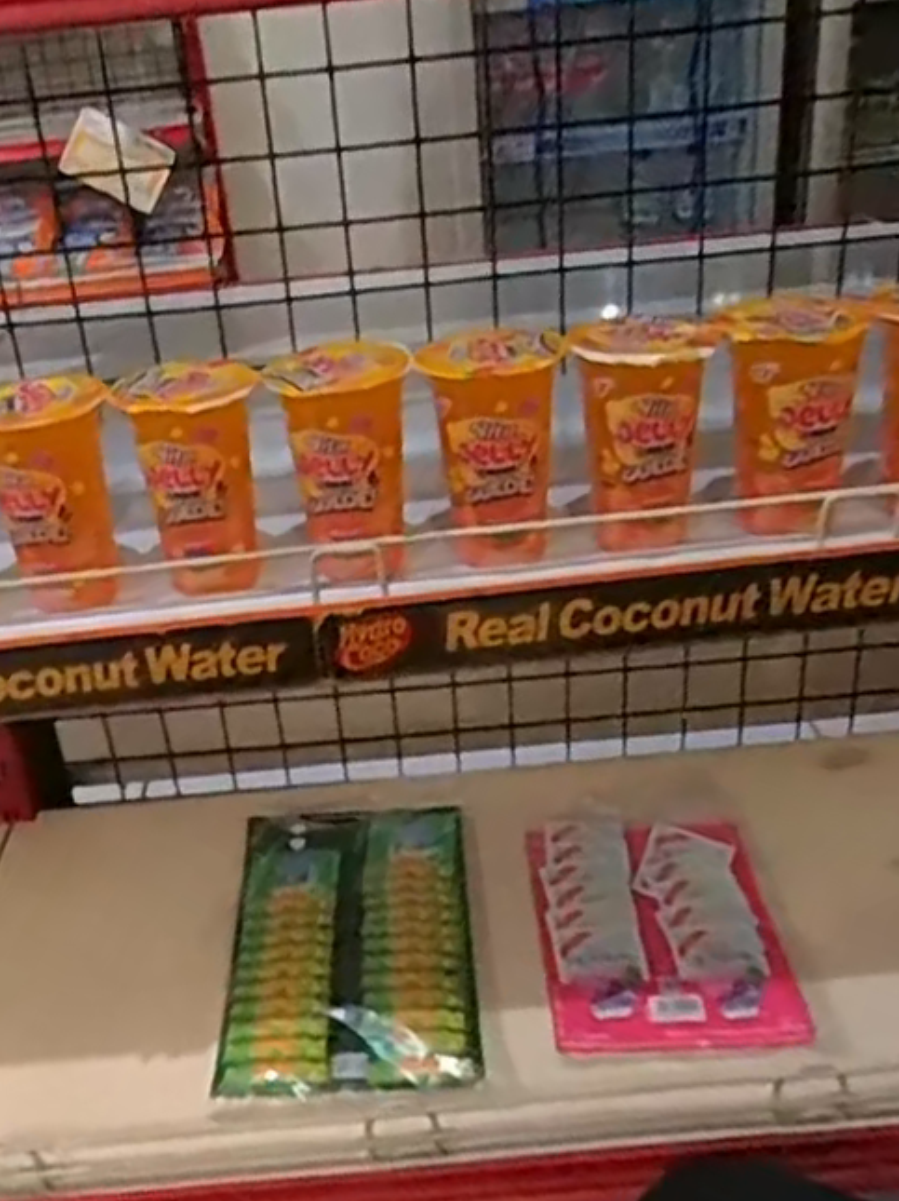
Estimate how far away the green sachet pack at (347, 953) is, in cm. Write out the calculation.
Opposite edges: (347, 811), (347, 1090)
True span ≈ 20.2 cm
Span in pixels = 1090 − 811 = 279 px
Focal length ≈ 1100 px
Depth = focal length × true span ÷ span in pixels = 1100 × 20.2 ÷ 279 = 79.6 cm
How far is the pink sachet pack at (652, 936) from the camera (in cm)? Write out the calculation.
Opposite edges: (528, 833), (813, 1041)
True span ≈ 25.0 cm
Span in pixels = √((813 − 528)² + (1041 − 833)²) = 353 px
Depth = focal length × true span ÷ span in pixels = 1100 × 25.0 ÷ 353 = 77.9 cm
